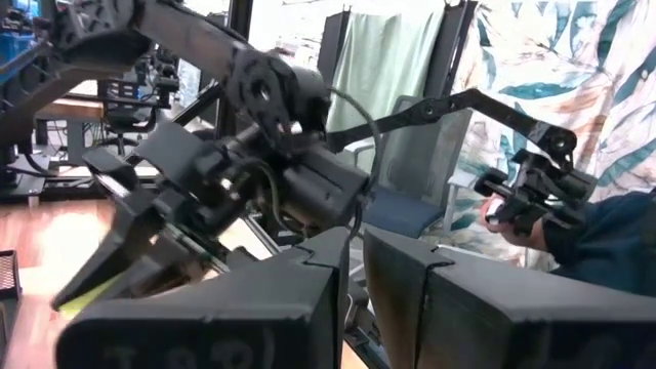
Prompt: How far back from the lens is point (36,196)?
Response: About 0.52m

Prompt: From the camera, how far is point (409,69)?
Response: About 2.37m

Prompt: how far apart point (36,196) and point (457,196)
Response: About 1.88m

